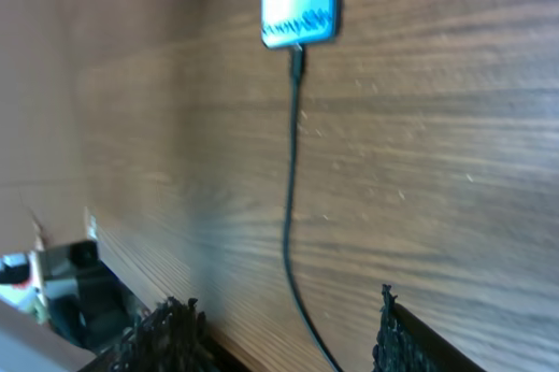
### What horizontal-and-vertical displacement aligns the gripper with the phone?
0 cm to the right; 8 cm up

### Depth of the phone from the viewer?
25 cm

